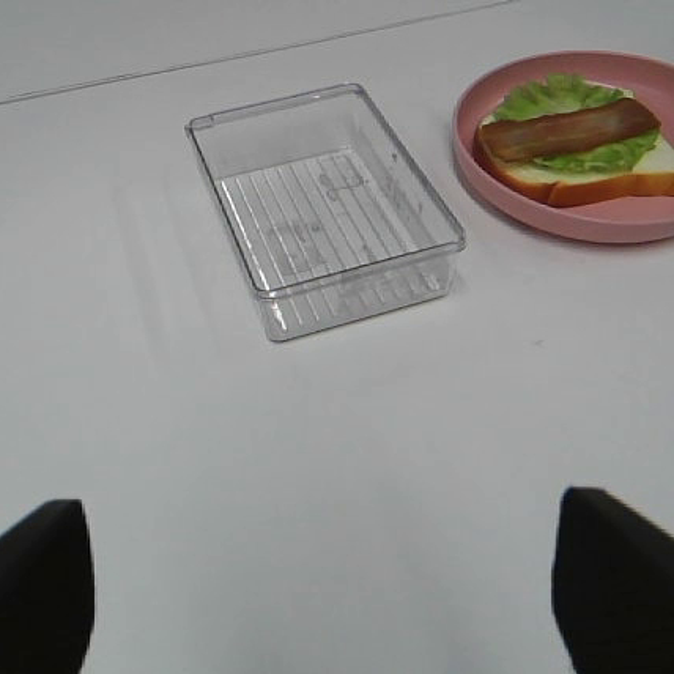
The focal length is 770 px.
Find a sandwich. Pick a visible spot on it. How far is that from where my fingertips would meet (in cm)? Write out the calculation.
Where the fingertips would meet: pixel (318, 547), depth: about 12.1 cm
Sandwich: pixel (567, 140), depth: about 55.1 cm
Forward = object depth - fingertip depth = 55.1 - 12.1 = 43.0 cm
Right of the fingertips: about 17.6 cm
Down from the fingertips: about -17.5 cm
Total distance = sqrt(forward^2 + right^2 + down^2) = sqrt(43.0^2 + 17.6^2 + (-17.5)^2) = 49.6 cm
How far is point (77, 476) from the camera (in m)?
0.42
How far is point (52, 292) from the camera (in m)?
0.51
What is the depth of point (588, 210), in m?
0.54
